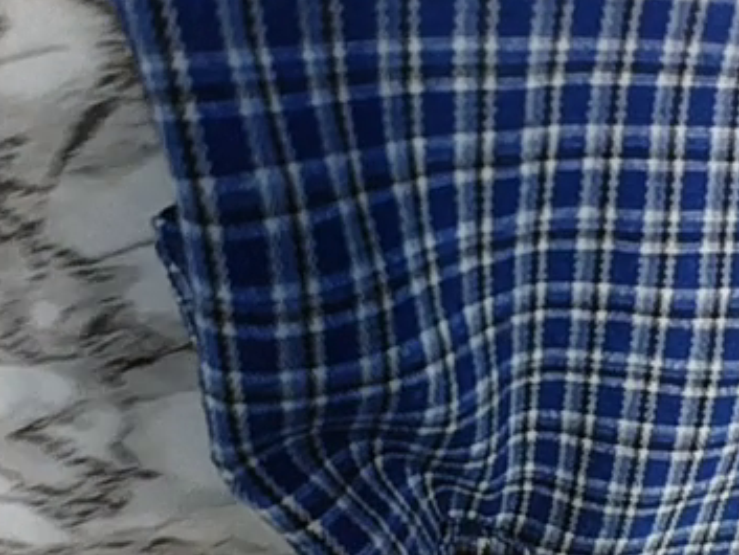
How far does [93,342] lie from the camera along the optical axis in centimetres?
9.7

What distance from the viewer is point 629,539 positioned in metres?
0.101

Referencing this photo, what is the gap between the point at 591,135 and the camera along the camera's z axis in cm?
8.5

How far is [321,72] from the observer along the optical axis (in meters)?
0.078

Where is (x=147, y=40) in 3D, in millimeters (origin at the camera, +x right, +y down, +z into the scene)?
(-25, -26, 72)

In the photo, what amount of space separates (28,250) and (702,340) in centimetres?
9.6

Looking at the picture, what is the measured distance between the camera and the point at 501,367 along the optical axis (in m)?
0.094

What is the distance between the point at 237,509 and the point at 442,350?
4.3 cm

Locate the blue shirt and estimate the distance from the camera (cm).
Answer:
[616,227], 8.9 cm

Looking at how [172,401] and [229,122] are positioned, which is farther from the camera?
[172,401]

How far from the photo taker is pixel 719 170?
8.6cm

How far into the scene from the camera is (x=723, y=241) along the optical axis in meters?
0.088

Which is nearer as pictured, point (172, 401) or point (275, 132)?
point (275, 132)

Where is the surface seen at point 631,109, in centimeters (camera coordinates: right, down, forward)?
(3.3, -2.1, 8.4)

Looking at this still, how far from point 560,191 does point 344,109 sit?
3.0 cm

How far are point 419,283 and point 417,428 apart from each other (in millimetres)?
20

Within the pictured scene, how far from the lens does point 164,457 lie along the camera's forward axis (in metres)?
0.102
